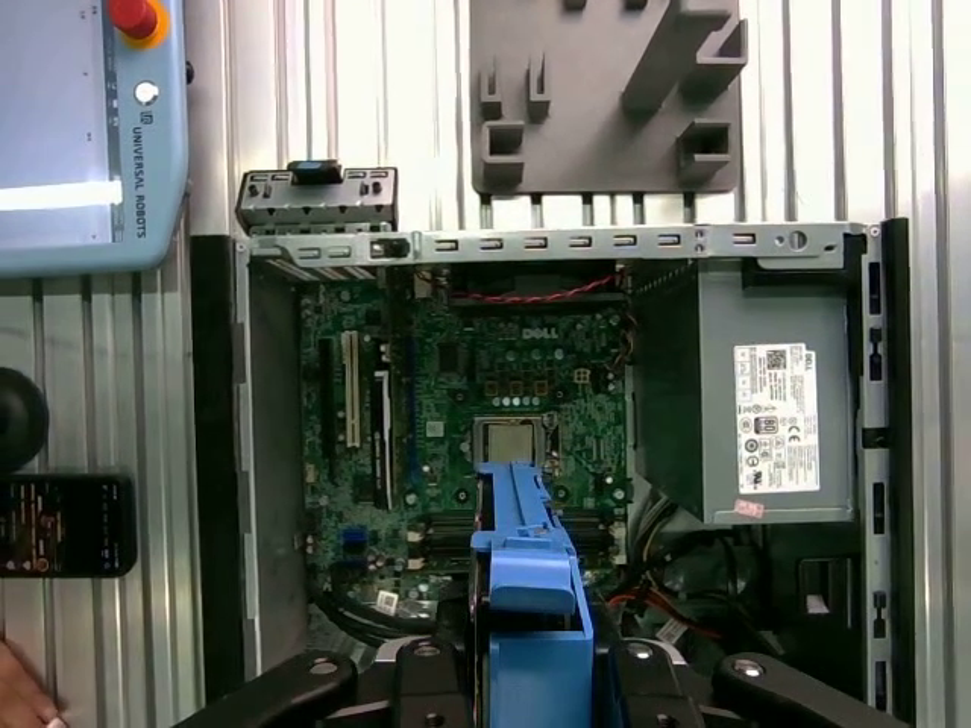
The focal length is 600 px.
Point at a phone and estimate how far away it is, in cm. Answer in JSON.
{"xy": [65, 524], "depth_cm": 45.7}
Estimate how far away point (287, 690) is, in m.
0.10
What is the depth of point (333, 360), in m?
0.45
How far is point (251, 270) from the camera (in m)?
0.31
